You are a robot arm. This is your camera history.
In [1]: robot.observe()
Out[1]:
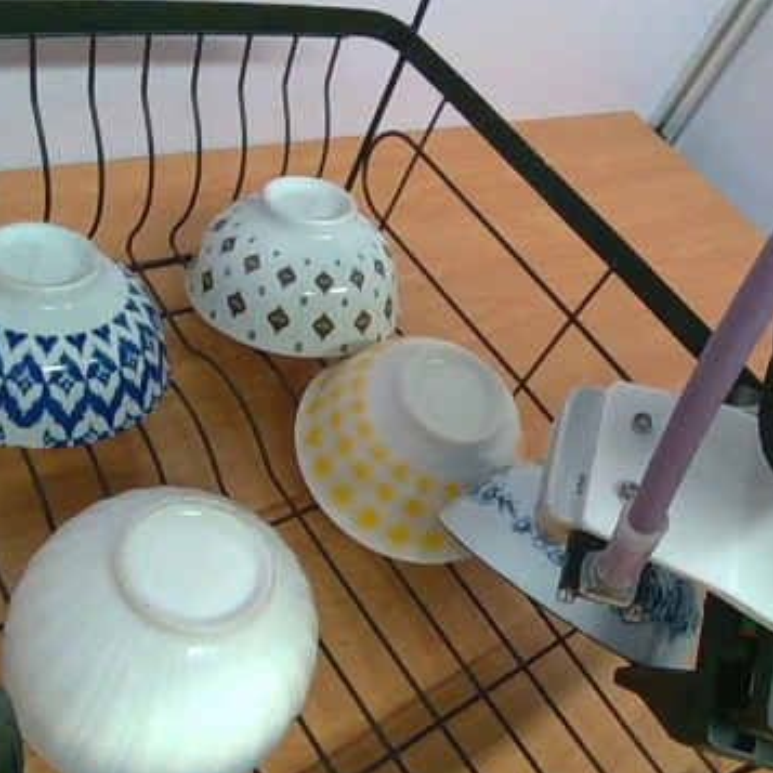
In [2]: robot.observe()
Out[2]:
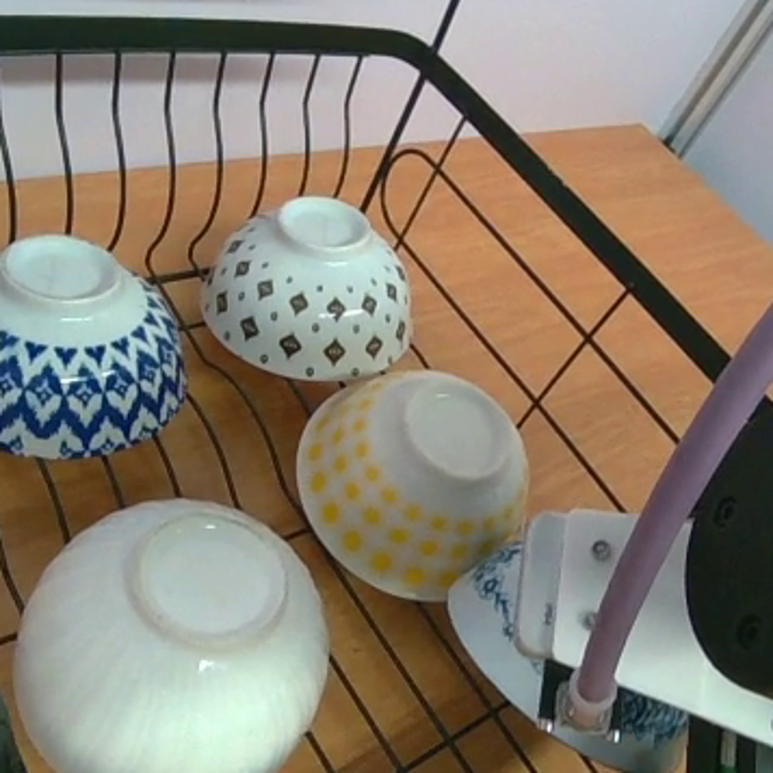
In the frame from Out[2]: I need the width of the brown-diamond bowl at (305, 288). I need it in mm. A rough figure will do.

Roughly 106 millimetres.

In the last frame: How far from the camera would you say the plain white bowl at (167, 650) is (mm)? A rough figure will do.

Roughly 272 millimetres.

